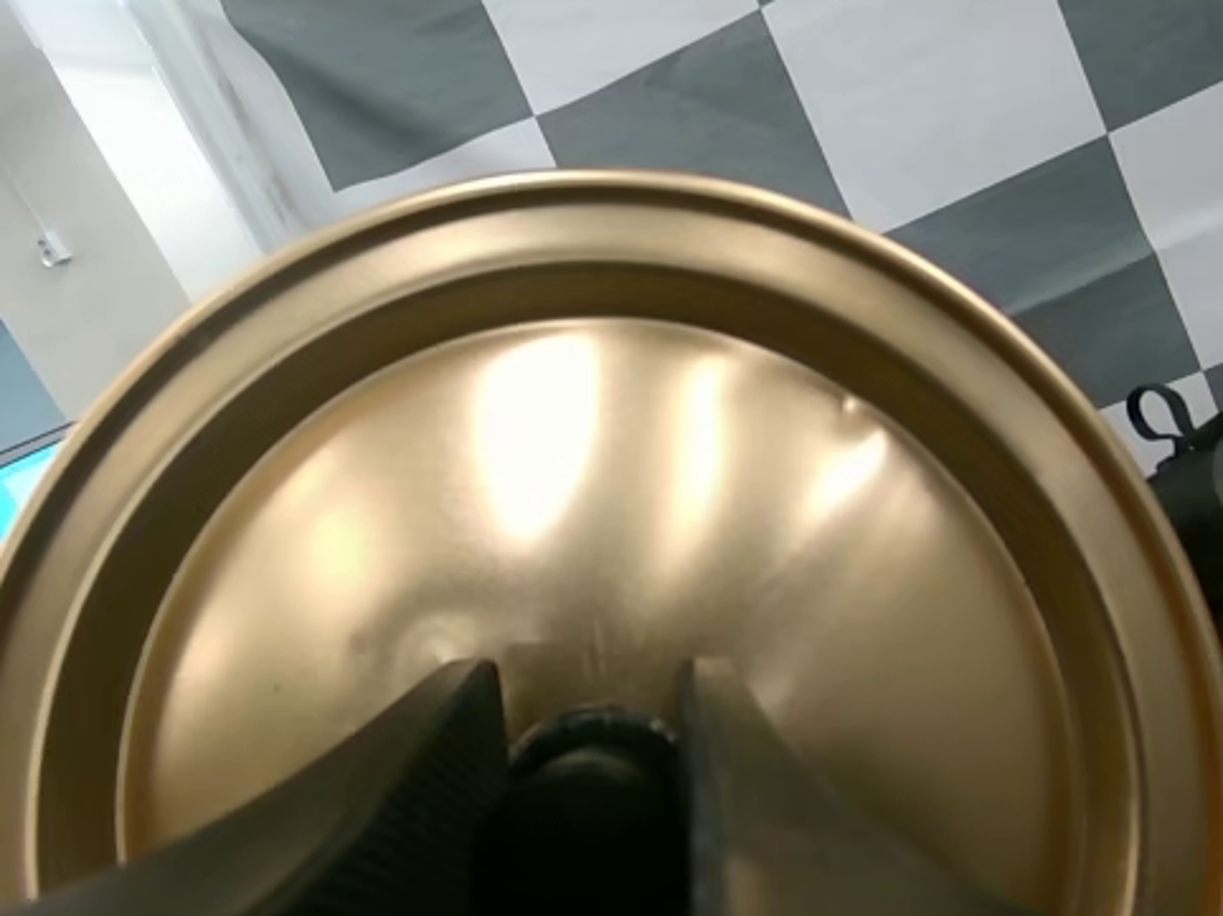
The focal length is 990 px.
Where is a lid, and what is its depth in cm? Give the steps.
Location: (587, 432)
Opposite edges: (23, 516), (1216, 647)
Apparent size = sqrt((1216 - 23)**2 + (647 - 516)**2) = 1200 px
True size ~ 16.6 cm
Depth = focal length * true size / apparent size = 990 * 16.6 / 1200 = 13.7 cm
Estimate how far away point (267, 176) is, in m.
0.660
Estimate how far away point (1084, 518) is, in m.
0.139
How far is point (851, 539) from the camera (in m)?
0.146
